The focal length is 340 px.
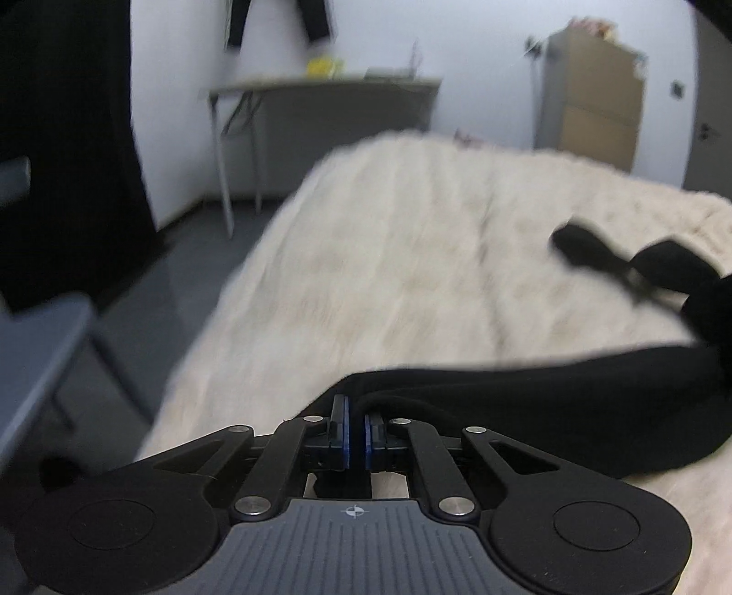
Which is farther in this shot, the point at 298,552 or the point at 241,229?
the point at 241,229

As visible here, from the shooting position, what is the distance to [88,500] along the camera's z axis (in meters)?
0.05

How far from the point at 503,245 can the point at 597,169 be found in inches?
25.59

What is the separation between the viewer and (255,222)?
1.68m

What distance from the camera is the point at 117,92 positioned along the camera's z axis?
879 millimetres

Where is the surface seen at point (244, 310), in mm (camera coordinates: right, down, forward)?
(-94, -15, 285)

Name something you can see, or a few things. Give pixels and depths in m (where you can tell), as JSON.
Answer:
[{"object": "black garment", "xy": [549, 412]}, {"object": "cream fluffy blanket", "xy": [389, 252], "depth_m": 0.319}, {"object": "grey table", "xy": [320, 87]}, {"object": "grey chair", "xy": [37, 357]}]

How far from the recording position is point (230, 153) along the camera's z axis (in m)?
1.61

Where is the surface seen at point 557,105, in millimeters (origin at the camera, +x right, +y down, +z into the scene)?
(812, -888, 982)

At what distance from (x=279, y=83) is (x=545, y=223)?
3.824ft

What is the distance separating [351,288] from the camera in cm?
27.0

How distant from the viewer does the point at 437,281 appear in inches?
11.50

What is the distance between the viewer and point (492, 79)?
1.18 metres

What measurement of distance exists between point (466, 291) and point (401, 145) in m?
0.59

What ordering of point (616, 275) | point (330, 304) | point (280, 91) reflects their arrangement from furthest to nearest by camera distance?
point (280, 91), point (616, 275), point (330, 304)

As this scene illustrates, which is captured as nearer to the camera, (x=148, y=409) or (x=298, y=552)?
(x=298, y=552)

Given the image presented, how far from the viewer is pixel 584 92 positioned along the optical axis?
32.85 inches

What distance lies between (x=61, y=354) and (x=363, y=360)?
1.178ft
